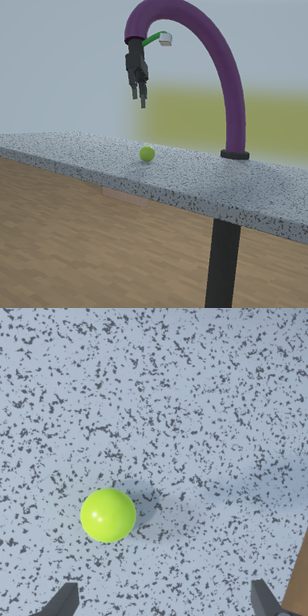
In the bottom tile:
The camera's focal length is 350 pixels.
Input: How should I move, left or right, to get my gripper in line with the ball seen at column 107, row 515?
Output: It's left for the ball seen at column 107, row 515.
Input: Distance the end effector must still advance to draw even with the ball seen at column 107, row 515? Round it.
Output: Something like 0.10 meters.
